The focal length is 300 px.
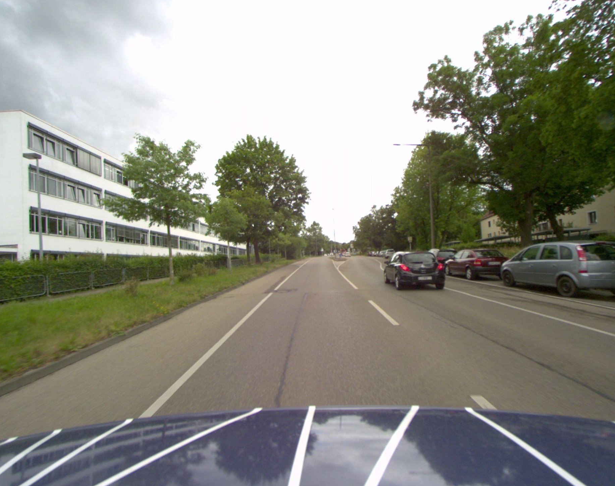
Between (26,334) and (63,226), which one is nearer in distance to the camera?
(26,334)

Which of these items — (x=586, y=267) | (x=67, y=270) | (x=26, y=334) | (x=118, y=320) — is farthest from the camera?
(x=67, y=270)

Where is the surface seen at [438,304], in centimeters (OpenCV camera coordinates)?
(376, 177, 860)

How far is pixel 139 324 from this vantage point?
689cm

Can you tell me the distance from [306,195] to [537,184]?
68.3ft

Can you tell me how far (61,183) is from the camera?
3013 centimetres

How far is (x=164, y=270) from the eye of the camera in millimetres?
22137

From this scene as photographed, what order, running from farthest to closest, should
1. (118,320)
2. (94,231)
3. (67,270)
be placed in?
(94,231)
(67,270)
(118,320)

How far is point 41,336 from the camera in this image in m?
5.61

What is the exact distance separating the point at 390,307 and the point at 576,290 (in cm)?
503

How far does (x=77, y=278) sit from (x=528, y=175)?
2592 centimetres

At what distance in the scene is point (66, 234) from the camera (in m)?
31.4

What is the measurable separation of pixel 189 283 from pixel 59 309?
542 centimetres

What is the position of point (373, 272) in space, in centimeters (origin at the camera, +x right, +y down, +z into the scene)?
(467, 209, 2111)

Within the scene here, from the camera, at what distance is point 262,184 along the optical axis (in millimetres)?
33499

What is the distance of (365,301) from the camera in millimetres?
9673

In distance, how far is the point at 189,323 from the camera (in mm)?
7560

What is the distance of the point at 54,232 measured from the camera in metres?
31.6

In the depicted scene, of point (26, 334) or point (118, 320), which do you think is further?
point (118, 320)

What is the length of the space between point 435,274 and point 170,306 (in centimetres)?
820

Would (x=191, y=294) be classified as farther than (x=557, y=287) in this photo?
Yes

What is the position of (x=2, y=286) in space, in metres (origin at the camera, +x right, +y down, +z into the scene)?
(-10.64, 1.54, 10.80)

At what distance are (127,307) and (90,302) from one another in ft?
3.94
